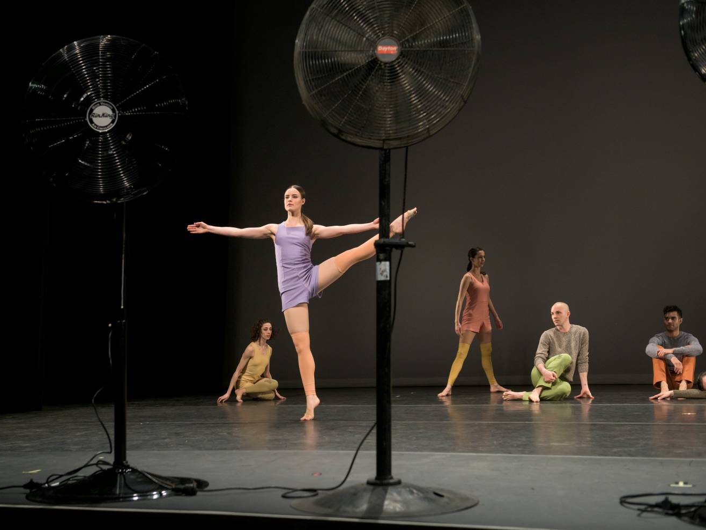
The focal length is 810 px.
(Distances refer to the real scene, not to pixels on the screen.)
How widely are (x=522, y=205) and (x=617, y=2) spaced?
2.62 meters

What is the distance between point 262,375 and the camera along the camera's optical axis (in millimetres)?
8293

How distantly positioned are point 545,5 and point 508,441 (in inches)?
262

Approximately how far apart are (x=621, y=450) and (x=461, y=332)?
4.34 m

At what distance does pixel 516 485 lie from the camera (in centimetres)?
313

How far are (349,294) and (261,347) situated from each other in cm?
197

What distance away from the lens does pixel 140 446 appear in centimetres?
467

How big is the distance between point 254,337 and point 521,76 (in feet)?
14.7

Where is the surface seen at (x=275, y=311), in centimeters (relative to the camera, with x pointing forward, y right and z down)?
(980, -94, 57)

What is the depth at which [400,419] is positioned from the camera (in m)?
5.85

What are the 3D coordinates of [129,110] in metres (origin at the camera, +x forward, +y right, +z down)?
(3.48, -0.96, -0.67)

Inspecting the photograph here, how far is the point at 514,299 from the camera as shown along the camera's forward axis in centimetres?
947

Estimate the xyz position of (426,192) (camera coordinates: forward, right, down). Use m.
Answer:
(9.65, 0.88, -0.87)

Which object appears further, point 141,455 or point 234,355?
point 234,355

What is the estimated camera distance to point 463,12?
2.94 metres

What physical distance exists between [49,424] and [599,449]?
13.3 feet

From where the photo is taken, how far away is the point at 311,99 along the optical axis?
2947mm

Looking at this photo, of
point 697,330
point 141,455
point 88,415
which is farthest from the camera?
point 697,330

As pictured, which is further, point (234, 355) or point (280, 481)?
point (234, 355)

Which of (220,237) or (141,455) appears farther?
(220,237)

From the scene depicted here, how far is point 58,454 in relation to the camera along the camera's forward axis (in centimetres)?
437

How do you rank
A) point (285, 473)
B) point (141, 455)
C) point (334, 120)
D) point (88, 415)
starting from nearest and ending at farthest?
1. point (334, 120)
2. point (285, 473)
3. point (141, 455)
4. point (88, 415)

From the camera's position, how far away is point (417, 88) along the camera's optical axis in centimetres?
295
